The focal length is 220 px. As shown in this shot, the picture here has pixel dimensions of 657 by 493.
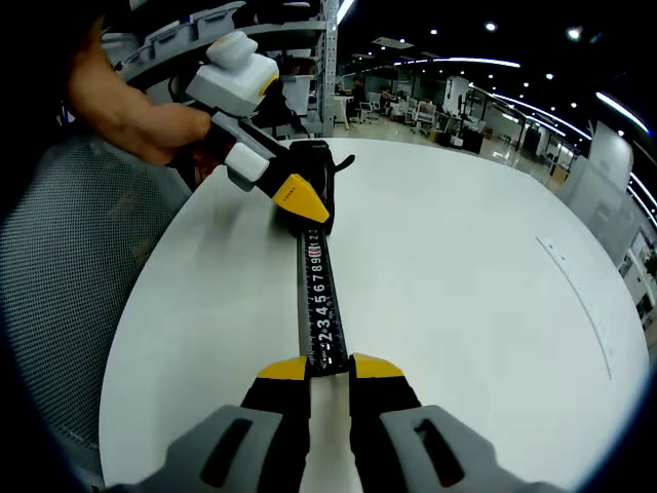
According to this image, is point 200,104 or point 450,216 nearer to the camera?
point 200,104

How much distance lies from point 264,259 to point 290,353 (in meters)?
0.096

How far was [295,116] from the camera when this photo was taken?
3.128 feet

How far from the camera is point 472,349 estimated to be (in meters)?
0.132

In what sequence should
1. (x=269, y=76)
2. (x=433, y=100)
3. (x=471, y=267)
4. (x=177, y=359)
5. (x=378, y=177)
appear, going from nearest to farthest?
(x=177, y=359), (x=269, y=76), (x=471, y=267), (x=378, y=177), (x=433, y=100)

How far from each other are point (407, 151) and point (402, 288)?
0.442 m

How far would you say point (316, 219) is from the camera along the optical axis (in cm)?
19.0

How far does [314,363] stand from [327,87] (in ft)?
3.373

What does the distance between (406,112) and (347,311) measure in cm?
559.7

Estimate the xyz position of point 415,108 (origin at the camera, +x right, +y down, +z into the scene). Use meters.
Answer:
(1.907, -3.358, 3.912)

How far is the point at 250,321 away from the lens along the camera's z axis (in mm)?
149

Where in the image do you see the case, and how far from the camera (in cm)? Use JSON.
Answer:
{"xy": [314, 163], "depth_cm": 19.0}

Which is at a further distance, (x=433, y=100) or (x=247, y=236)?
(x=433, y=100)

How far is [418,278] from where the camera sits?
185mm

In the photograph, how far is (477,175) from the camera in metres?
0.430

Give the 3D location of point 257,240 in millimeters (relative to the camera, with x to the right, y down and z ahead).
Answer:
(-78, -14, 216)

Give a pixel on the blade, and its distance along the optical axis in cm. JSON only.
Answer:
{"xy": [320, 303], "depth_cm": 15.1}

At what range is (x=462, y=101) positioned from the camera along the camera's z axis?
3.439 metres

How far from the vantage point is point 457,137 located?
348.3 centimetres
